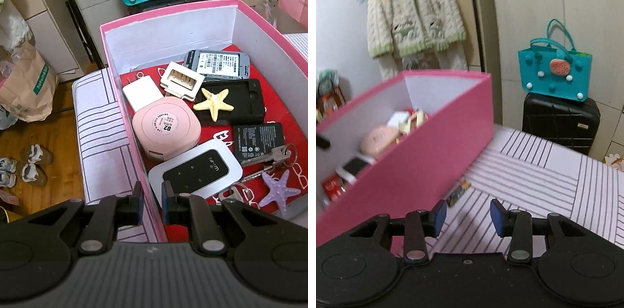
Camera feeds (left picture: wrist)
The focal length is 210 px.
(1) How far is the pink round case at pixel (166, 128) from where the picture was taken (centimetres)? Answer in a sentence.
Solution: The distance from the camera to the pink round case at pixel (166, 128) is 23.5 centimetres.
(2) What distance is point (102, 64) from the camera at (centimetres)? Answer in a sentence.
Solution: Point (102, 64) lies at roughly 109.8 centimetres from the camera.
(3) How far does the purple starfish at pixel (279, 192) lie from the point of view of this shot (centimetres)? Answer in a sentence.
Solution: Measured from the camera, the purple starfish at pixel (279, 192) is 19.1 centimetres away.
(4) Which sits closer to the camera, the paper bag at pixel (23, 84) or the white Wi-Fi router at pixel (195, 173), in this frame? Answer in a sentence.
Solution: In the depth comparison of the paper bag at pixel (23, 84) and the white Wi-Fi router at pixel (195, 173), the closer one is the white Wi-Fi router.
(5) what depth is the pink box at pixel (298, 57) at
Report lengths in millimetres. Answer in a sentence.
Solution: Seen from the camera, the pink box at pixel (298, 57) lies at a depth of 171 millimetres.
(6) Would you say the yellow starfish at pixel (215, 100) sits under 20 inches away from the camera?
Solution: yes
